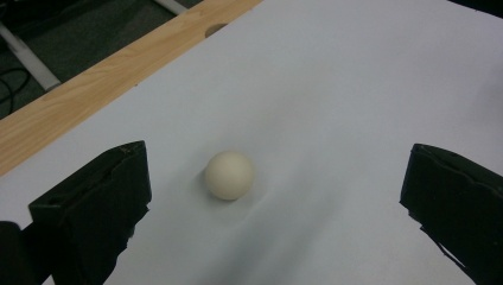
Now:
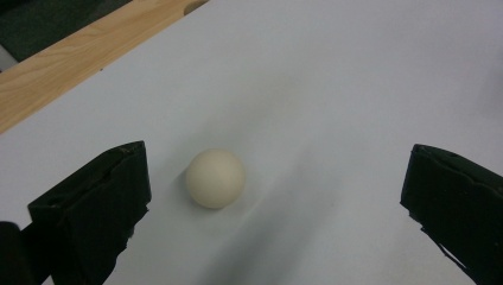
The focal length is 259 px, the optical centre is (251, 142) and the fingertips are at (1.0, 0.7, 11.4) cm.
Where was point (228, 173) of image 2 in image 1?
[239, 170]
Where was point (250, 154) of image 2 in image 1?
[260, 157]
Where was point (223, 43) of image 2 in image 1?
[239, 61]
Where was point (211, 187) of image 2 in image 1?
[225, 181]
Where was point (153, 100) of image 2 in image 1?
[178, 111]
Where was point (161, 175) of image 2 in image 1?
[184, 173]
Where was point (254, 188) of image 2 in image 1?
[262, 185]
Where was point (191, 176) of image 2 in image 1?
[209, 172]
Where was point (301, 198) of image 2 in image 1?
[304, 197]
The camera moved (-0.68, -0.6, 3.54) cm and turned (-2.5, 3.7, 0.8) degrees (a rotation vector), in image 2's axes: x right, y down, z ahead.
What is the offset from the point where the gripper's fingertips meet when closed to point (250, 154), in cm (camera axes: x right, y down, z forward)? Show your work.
In image 1: (260, 157)
Lens distortion: small
With the camera's turn undone = (260, 157) rotated by (2.5, -3.7, -0.8) degrees = (243, 146)
Shift in y = 146 - 154 = -8 px, too small to triangulate
Estimated depth ~ 20.9 cm
Right of the camera = (x - centre x) * depth / focal length = (250 - 251) * 20.9 / 259 = -0.1 cm
Down from the camera = (y - centre y) * depth / focal length = (154 - 142) * 20.9 / 259 = 1.0 cm
Offset = (right, down, depth) - fingertips = (-0.1, 1.0, 20.9) - (1.0, 0.7, 11.4) = (-1.1, 0.3, 9.5) cm
Between the fingers? no
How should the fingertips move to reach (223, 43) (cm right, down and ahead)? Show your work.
In image 1: (239, 61)
Lens distortion: small
With the camera's turn undone = (239, 61) rotated by (2.5, -3.7, -0.8) degrees = (221, 48)
Shift in y = 48 - 43 = 5 px, too small to triangulate
Estimated depth ~ 27.4 cm
Right of the camera = (x - centre x) * depth / focal length = (223 - 251) * 27.4 / 259 = -3.0 cm
Down from the camera = (y - centre y) * depth / focal length = (43 - 142) * 27.4 / 259 = -10.5 cm
Offset = (right, down, depth) - fingertips = (-3.0, -10.5, 27.4) - (1.0, 0.7, 11.4) = (-4.0, -11.2, 16.0) cm
Between the fingers? no
